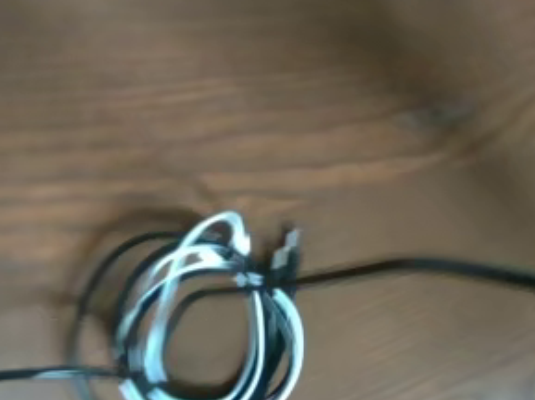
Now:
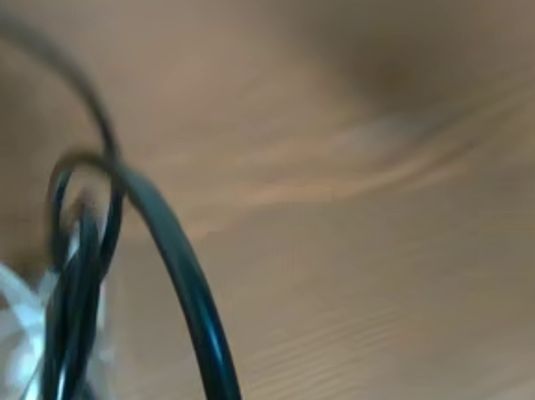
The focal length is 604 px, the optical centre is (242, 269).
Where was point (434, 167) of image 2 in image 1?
[466, 152]
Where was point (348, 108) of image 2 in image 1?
[393, 99]
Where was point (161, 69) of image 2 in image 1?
[233, 66]
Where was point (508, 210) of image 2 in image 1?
[531, 190]
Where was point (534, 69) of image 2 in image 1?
out of view
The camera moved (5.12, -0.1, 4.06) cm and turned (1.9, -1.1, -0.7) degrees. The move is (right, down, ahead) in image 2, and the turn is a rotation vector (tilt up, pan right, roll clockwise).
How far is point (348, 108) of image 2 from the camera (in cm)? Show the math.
In image 1: (393, 99)
Lens distortion: small
Corrected for the turn = (393, 99) rotated by (-1.9, 1.1, 0.7) degrees = (406, 122)
Disparity in x = 406 − 348 = 58 px
Pixels from centre = 406 − 242 = 164 px
Depth = (focal length × move right − pixels from centre × move ahead) ÷ disparity = (604 × 5.12 − 164 × 4.06) ÷ 58 = (3092.48 − 665.84) ÷ 58 = 2426.64 ÷ 58 = 41.8 cm
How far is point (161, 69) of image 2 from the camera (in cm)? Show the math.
In image 1: (233, 66)
Lens distortion: small
Corrected for the turn = (233, 66) rotated by (-1.9, 1.1, 0.7) degrees = (247, 88)
Disparity in x = 247 − 161 = 86 px
Pixels from centre = 247 − 242 = 5 px
Depth = (focal length × move right − pixels from centre × move ahead) ÷ disparity = (604 × 5.12 − 5 × 4.06) ÷ 86 = (3092.48 − 20.3) ÷ 86 = 3072.18 ÷ 86 = 35.7 cm
